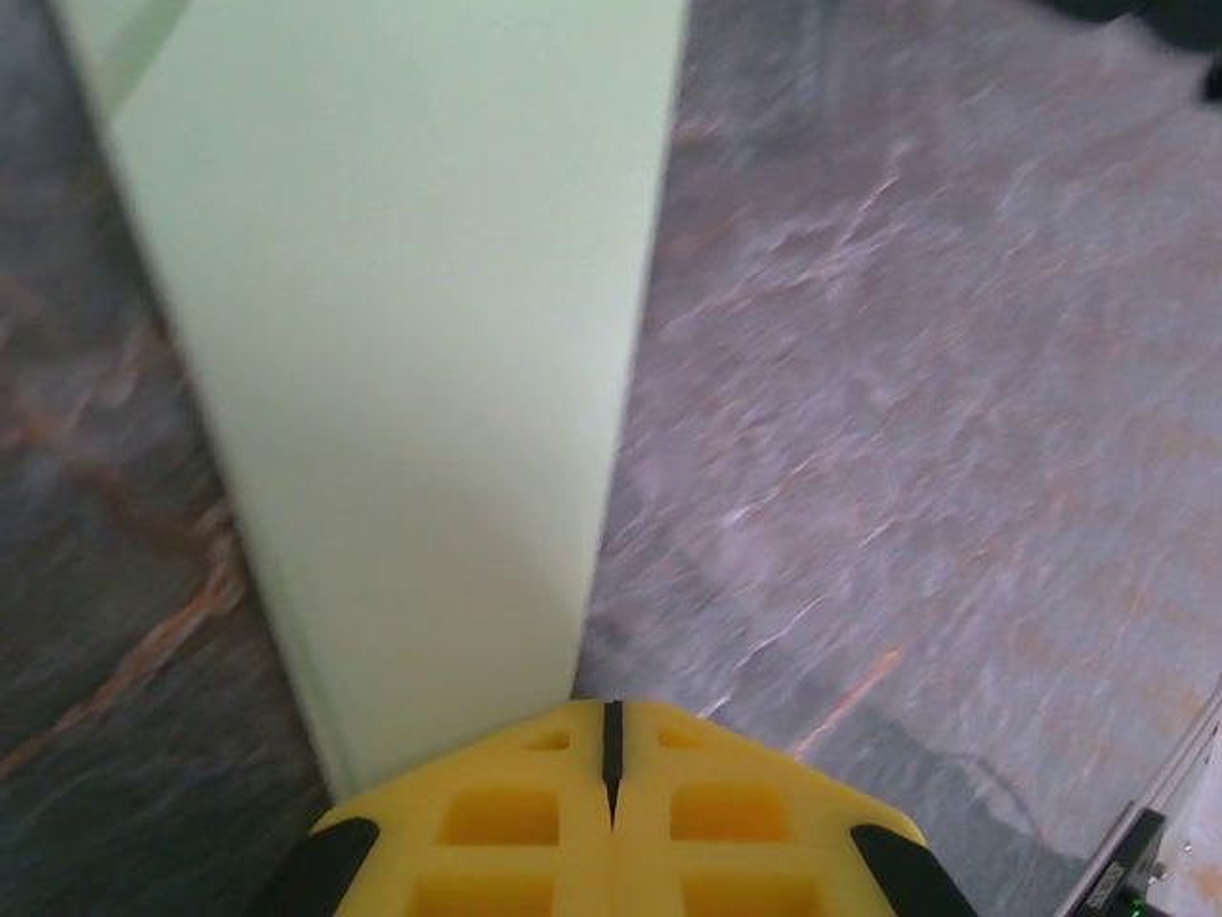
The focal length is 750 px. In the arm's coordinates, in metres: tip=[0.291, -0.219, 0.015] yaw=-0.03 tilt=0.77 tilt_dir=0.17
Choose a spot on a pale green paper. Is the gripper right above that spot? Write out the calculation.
Pale green paper: at (392, 195)
Spot straight below the gripper: (587, 721)
Error right in the image ≈ -0.020 m
Error up in the image ≈ 0.063 m
Image right, in the arm's axes = (cos(yaw), sin(yaw)) = (cos(-0.03), sin(-0.03)) = (1.000, -0.030)
Image up, in the arm's axes = (-sin(yaw), cos(yaw)) = (0.030, 1.000)
Move = error right × image right + error up × image up = -0.020 × (1.000, -0.030) + 0.063 × (0.030, 1.000) = (-0.018, 0.064) m
Goal = tip + move = (0.291, -0.219) + (-0.018, 0.064) = (0.273, -0.155) m
Distance to move = √((-0.018)² + 0.064²) = 0.066 m
Lined up (within 0.02 m)? 0.066 ≥ 0.02, so no
